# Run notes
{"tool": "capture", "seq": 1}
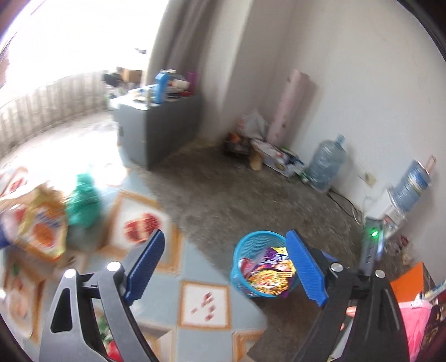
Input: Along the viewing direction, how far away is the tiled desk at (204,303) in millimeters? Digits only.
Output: 185
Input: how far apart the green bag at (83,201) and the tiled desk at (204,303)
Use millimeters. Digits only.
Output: 225
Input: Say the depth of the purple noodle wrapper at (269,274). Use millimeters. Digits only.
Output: 500
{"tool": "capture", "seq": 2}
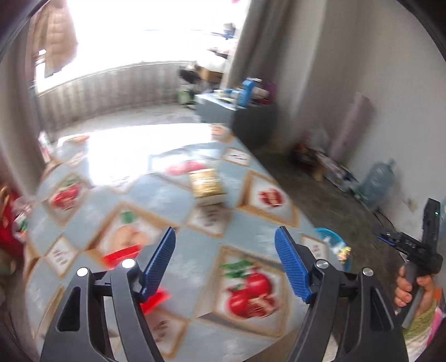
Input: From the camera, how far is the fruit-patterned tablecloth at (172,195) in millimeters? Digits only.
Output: 323
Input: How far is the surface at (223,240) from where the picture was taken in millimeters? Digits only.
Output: 272
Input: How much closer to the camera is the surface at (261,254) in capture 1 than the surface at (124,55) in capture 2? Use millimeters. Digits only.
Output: 661
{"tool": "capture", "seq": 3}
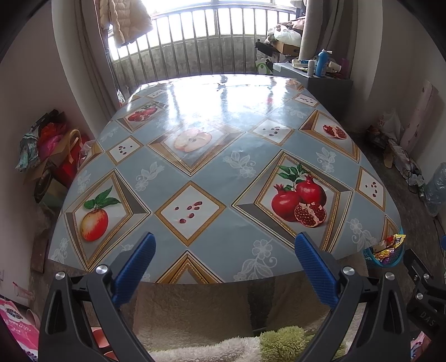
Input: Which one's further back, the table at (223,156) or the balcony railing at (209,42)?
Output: balcony railing
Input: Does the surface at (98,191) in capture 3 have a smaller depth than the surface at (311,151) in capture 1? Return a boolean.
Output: True
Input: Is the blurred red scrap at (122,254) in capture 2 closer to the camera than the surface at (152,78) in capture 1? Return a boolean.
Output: True
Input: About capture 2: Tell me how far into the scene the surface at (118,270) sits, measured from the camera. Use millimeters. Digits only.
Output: 63
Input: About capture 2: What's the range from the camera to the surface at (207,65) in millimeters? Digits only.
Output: 1227
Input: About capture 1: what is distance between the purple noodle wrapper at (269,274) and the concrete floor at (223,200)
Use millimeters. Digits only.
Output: 529
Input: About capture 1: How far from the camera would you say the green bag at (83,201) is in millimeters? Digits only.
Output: 192
